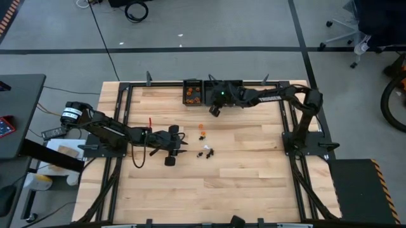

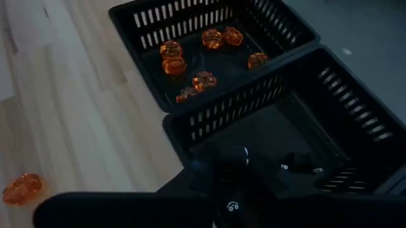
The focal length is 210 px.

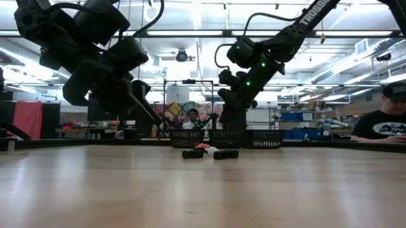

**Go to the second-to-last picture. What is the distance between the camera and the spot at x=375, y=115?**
15.9 cm.

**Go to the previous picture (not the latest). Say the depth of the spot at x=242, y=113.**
18.6 cm.

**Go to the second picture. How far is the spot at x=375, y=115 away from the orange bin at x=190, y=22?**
18.9 cm.

